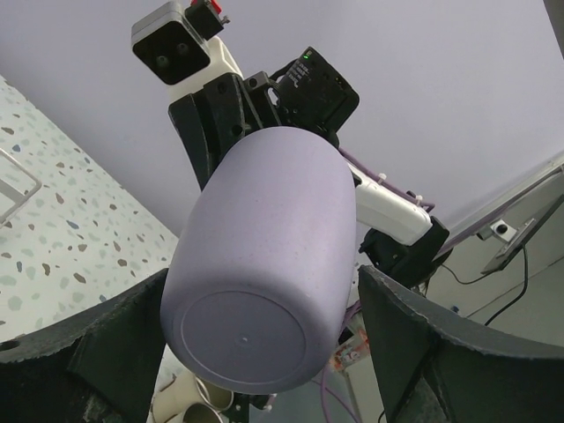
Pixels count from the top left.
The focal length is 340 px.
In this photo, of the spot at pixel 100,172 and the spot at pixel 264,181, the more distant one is the spot at pixel 100,172.
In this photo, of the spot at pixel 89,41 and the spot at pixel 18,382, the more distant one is the spot at pixel 89,41.
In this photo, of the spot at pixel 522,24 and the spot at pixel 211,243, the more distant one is the spot at pixel 522,24.
